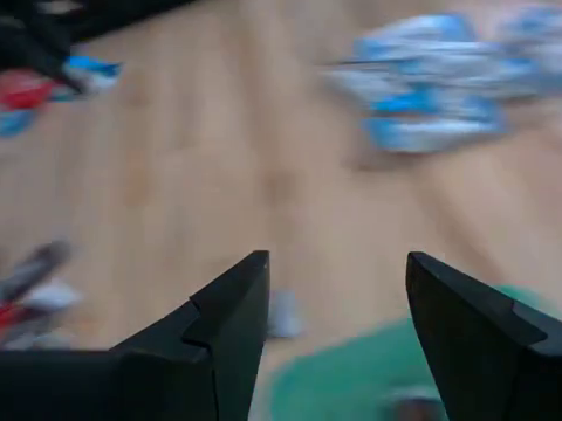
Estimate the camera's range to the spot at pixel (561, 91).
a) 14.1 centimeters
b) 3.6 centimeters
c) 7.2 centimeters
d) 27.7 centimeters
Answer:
d) 27.7 centimeters
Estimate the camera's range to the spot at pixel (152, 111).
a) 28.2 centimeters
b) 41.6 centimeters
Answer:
b) 41.6 centimeters
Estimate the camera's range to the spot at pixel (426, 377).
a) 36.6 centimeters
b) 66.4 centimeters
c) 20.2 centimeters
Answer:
c) 20.2 centimeters
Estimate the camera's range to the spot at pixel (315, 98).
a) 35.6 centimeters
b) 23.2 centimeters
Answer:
a) 35.6 centimeters
